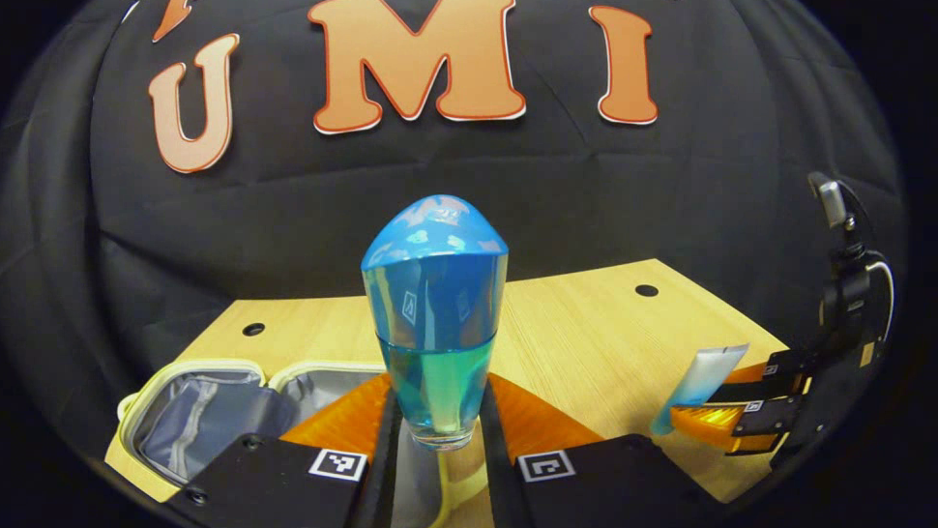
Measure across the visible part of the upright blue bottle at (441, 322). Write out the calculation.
Actual size: about 4.0 cm
Endpoints: (371, 311), (496, 332)
Size in pixels = sqrt((496 - 371)^2 + (332 - 311)^2) = 127 px
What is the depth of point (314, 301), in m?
0.676
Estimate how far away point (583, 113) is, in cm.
50.8
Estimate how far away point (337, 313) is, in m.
0.629
